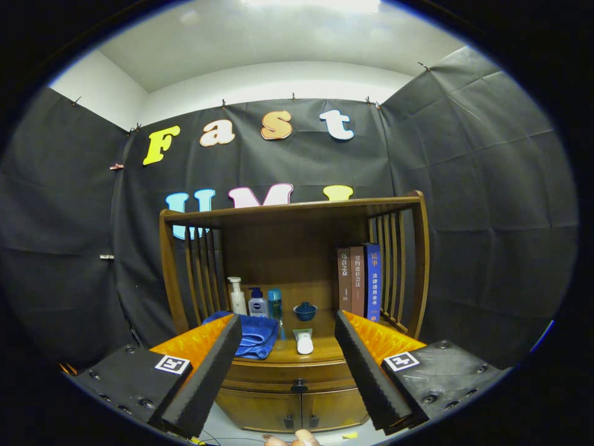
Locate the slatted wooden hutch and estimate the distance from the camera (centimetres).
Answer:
column 292, row 210, 40.5 cm
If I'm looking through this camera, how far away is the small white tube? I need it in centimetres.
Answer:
39.9
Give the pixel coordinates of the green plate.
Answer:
no green plate in this image
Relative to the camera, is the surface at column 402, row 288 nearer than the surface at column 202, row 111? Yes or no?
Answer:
yes
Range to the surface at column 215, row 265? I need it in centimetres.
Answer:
61.9
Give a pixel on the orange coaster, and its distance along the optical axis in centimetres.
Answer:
orange coaster not found
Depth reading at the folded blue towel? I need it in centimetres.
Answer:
39.1
